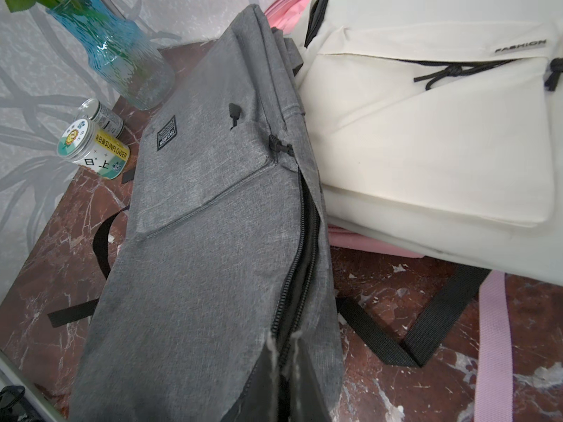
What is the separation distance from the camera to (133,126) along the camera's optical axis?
54.7 cm

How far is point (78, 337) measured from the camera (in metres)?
0.382

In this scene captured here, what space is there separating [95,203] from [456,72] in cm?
62.4

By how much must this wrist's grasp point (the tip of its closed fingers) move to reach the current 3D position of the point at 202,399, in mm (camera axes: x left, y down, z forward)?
(62, 85, 88)

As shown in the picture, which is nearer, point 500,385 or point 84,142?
point 500,385

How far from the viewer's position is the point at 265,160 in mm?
219

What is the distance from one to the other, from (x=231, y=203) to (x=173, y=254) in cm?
9.4

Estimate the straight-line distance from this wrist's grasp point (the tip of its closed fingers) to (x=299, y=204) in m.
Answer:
0.114

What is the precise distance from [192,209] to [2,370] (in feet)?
1.648

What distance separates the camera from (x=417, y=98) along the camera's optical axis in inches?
9.20

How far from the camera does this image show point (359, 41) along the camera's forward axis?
28.7 cm

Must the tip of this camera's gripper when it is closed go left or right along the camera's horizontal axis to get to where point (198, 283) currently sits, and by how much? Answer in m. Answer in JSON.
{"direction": "left", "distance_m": 0.081}

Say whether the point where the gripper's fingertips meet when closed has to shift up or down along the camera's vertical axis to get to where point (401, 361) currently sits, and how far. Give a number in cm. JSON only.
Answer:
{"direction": "down", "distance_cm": 8.2}

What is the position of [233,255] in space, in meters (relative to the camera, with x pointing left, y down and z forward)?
(0.043, 0.037, 0.212)

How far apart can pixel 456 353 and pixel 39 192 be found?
0.815 meters

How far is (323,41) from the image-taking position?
1.032 feet

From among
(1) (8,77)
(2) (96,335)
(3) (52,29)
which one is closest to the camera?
(2) (96,335)

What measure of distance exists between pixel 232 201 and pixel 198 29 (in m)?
0.558

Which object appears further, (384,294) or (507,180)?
(384,294)

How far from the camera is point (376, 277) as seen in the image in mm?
261

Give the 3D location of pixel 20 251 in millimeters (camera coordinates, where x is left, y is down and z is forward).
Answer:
(592, 85, 537)

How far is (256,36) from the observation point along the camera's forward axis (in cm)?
28.8

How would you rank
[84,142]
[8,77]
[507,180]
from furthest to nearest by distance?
[8,77] → [84,142] → [507,180]

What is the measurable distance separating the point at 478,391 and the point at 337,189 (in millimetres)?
201

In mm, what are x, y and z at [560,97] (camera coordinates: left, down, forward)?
(-227, -86, 192)

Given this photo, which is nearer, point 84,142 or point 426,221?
point 426,221

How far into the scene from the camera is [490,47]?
22.4 centimetres
